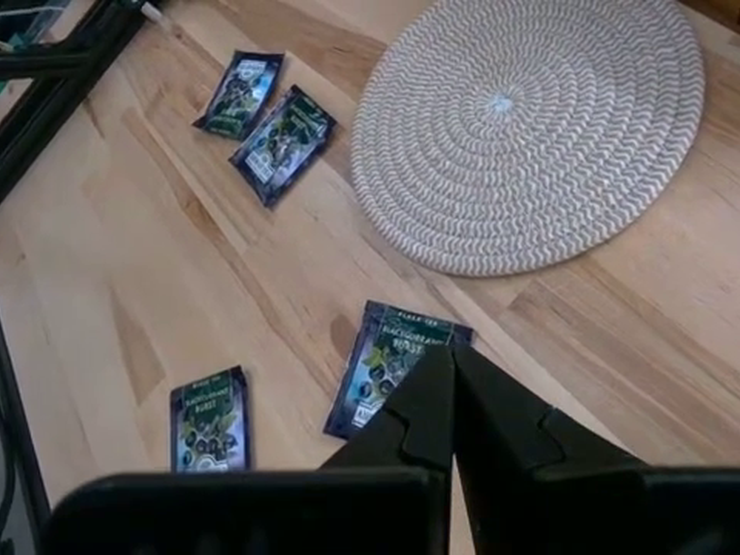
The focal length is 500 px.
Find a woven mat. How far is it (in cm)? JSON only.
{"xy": [524, 130], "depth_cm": 27.0}
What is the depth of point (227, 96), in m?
0.413
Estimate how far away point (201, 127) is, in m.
0.419
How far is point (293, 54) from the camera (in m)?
0.400
